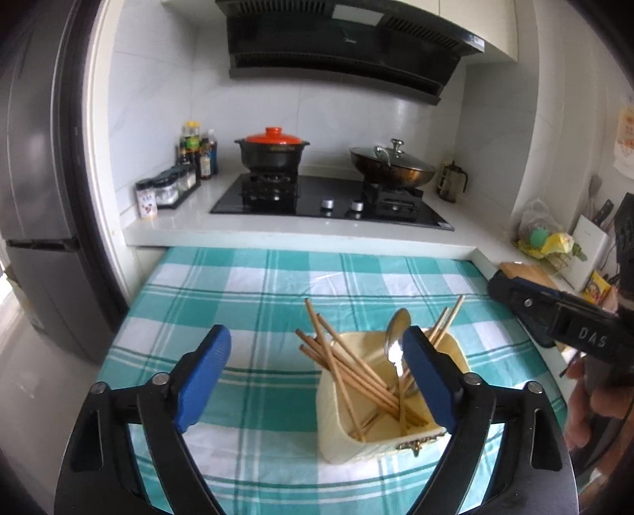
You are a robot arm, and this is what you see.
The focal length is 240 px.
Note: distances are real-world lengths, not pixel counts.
> How distant is the spot at pixel (375,250) from the spot at pixel (190,255)?
about 46.5 centimeters
> What's the camera depth reading for the spot at pixel (516,340)?
about 39.8 centimeters
> hey which is further back, the spot at pixel (358,387) or the spot at pixel (190,255)
the spot at pixel (190,255)
> From the camera's point of view, is the spot at pixel (264,222) more than 89 centimeters away? Yes or no?
no
> From this vantage point, how far off is the spot at pixel (375,233)?
about 61.9 centimeters
